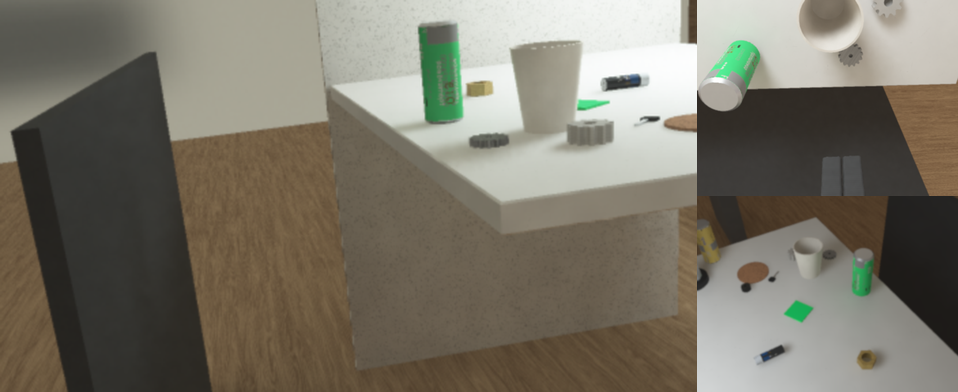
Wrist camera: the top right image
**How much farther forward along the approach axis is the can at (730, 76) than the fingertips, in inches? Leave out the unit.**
7.3

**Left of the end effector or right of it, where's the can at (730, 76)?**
left

